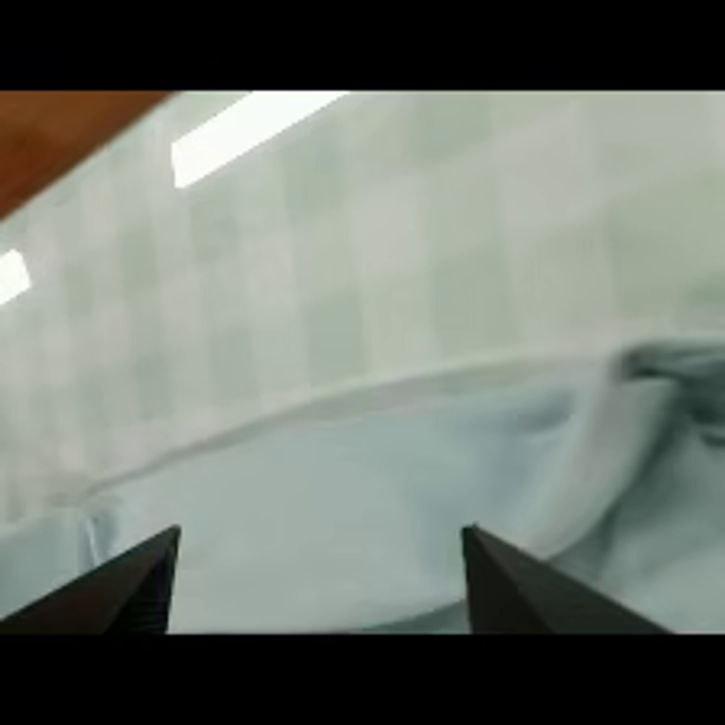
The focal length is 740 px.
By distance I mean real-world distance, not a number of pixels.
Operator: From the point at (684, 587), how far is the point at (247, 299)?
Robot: About 24.7 cm.
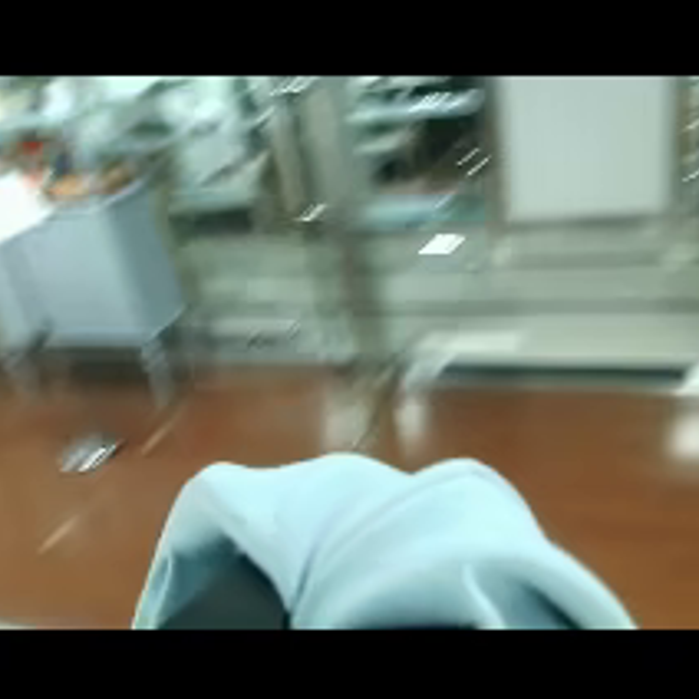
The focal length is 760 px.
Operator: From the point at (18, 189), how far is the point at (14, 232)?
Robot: About 11.6 cm.
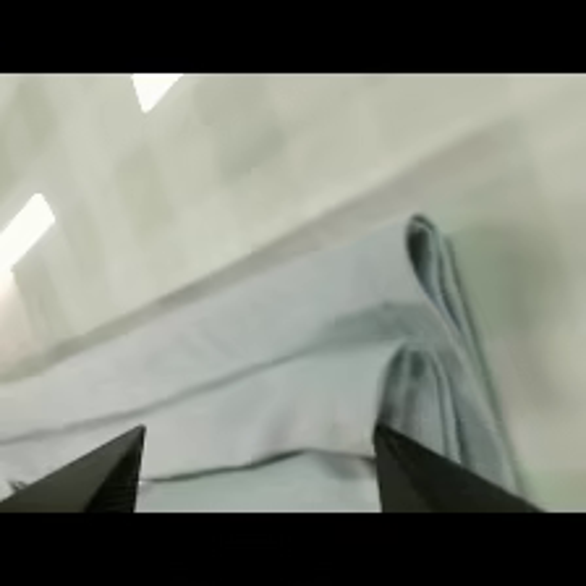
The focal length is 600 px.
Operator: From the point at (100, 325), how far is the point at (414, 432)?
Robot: About 21.7 cm.
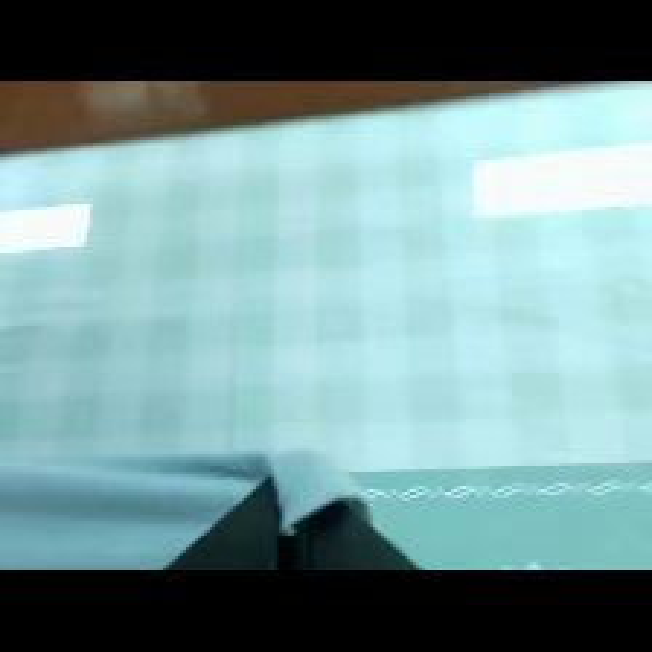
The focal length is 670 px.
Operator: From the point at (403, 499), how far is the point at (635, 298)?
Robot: About 25.6 cm.
